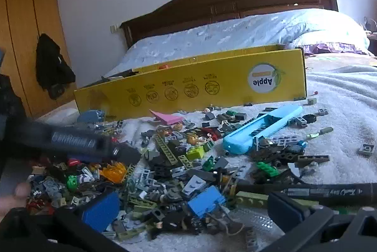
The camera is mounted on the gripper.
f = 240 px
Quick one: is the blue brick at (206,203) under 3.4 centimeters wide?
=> Yes
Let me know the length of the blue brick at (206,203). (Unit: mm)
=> 27 millimeters
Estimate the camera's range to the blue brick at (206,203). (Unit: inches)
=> 6.8 inches
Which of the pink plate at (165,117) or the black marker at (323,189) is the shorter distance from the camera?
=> The black marker
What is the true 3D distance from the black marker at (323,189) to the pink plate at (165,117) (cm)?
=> 29.3 centimeters
